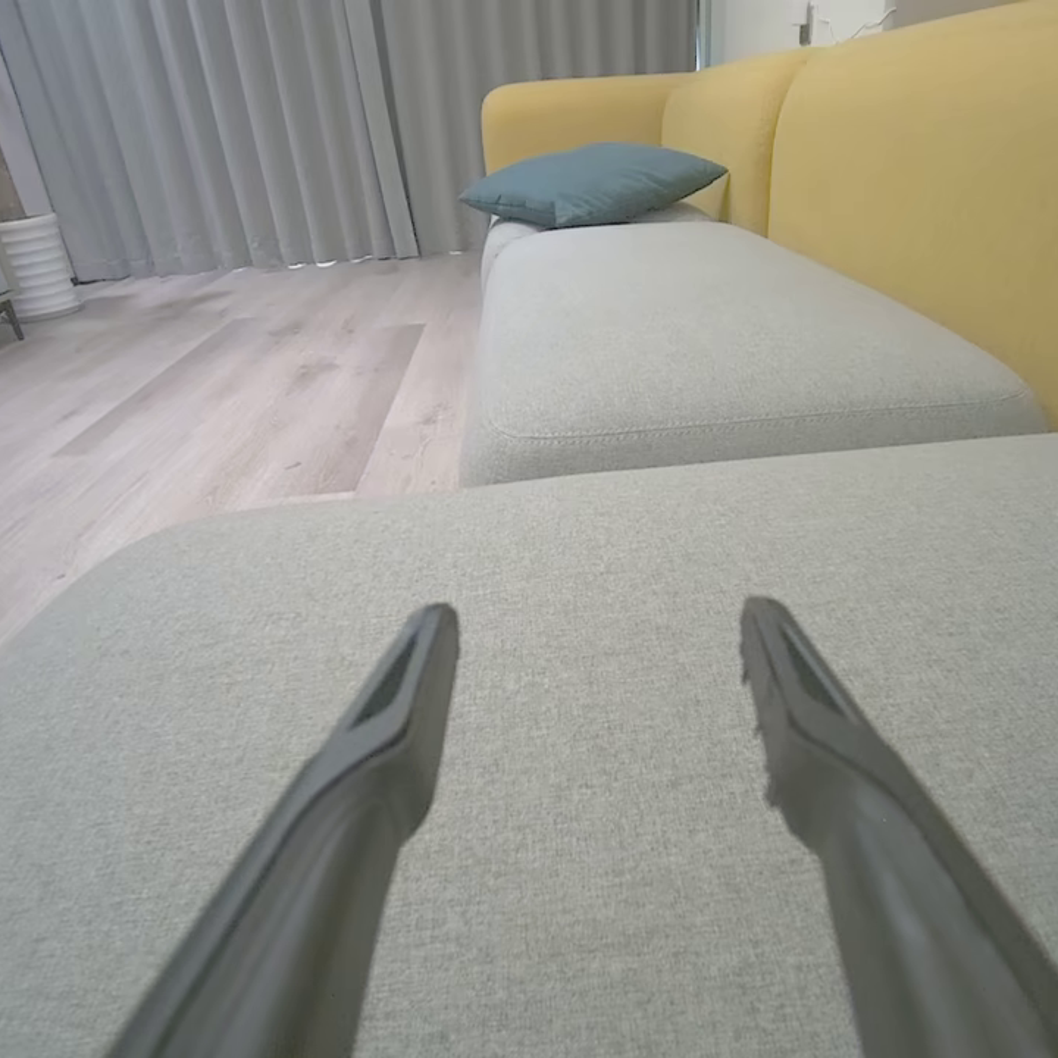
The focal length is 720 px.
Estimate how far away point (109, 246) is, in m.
3.391
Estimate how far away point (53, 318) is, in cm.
278.8
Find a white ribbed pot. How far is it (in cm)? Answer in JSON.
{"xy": [30, 237], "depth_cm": 264.6}
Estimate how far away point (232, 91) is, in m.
3.117
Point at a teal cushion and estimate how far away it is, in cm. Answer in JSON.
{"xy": [604, 181], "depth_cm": 159.3}
